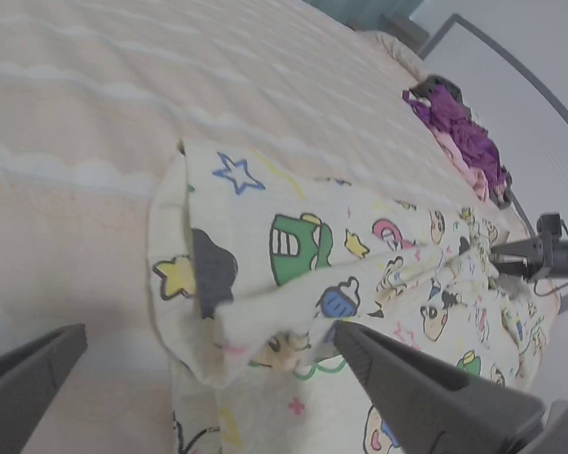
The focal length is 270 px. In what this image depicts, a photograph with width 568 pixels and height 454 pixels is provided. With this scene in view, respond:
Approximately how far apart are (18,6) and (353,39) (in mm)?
1045

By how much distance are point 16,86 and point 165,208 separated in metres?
0.125

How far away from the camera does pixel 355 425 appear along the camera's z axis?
0.412 ft

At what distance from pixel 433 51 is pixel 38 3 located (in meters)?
1.849

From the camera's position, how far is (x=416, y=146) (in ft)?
1.492

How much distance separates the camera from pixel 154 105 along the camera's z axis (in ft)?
0.495

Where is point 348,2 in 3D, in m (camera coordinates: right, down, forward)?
(0.484, -1.338, 1.353)

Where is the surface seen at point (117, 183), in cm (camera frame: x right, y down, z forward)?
(-7.9, -2.0, 11.1)

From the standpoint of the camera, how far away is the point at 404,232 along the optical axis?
233 millimetres

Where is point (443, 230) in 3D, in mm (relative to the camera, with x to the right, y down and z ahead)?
(189, 8, 308)

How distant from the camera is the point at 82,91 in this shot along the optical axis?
0.397 ft

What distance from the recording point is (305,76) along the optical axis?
0.338 meters

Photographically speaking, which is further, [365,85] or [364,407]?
[365,85]

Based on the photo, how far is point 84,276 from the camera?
85mm

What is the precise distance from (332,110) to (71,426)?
355 mm

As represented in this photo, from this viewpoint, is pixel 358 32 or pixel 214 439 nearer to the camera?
pixel 214 439

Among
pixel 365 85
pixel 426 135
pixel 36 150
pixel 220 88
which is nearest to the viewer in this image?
pixel 36 150

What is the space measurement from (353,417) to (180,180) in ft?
0.508

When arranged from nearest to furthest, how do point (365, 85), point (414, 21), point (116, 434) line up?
1. point (116, 434)
2. point (365, 85)
3. point (414, 21)

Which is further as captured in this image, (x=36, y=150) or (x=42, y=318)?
(x=36, y=150)

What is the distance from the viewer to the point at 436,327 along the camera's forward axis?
0.193 meters

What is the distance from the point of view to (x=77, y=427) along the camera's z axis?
0.061 m

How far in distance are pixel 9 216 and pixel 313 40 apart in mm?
633
